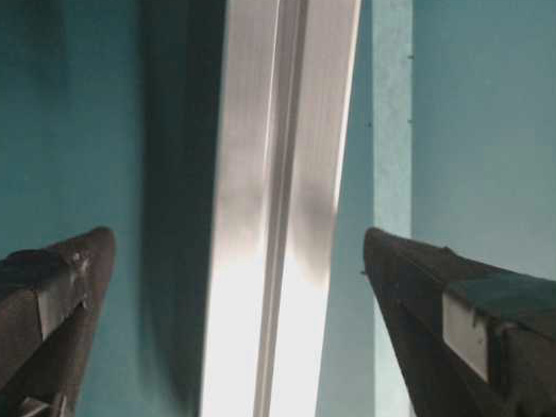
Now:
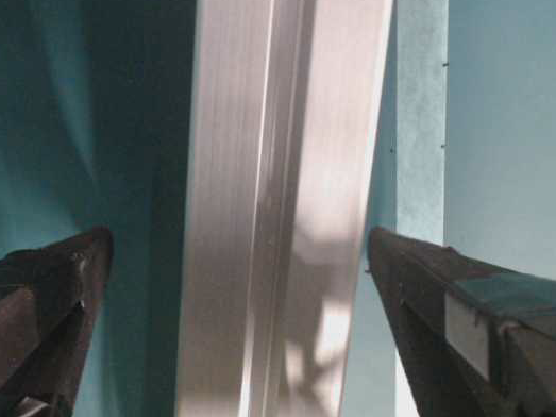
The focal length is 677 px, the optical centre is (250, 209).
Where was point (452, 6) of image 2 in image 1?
[415, 12]
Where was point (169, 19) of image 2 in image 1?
[195, 22]
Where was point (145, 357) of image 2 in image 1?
[173, 293]
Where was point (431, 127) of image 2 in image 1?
[400, 106]
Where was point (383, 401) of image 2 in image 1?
[364, 328]
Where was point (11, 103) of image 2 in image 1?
[70, 87]
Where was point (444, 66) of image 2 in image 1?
[410, 58]
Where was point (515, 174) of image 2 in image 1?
[466, 144]
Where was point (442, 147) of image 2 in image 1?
[409, 122]
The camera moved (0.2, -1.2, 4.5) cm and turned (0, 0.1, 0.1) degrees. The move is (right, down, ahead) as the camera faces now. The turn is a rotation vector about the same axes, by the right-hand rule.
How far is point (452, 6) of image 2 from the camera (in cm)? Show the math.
In image 1: (415, 12)
Lens distortion: small
Without the rotation = (415, 12) rotated by (0, -0.1, -0.1) degrees = (413, 12)
Shift in x = 413 - 452 = -39 px
Pixels from centre = 413 - 250 = 163 px
Depth = (focal length * move right - pixels from centre * move ahead) / shift = (677 * 0.2 - 163 * 4.5) / (-39) = (135.4 - 733.5) / (-39) = -598.1 / (-39) = 15.3 cm
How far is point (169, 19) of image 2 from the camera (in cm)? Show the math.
In image 1: (195, 22)
Lens distortion: small
Without the rotation = (195, 22) rotated by (0, -0.1, -0.1) degrees = (193, 22)
Shift in x = 193 - 169 = 24 px
Pixels from centre = 193 - 250 = -57 px
Depth = (focal length * move right - pixels from centre * move ahead) / shift = (677 * 0.2 - (-57) * 4.5) / 24 = (135.4 - (-256.5)) / 24 = 391.9 / 24 = 16.3 cm
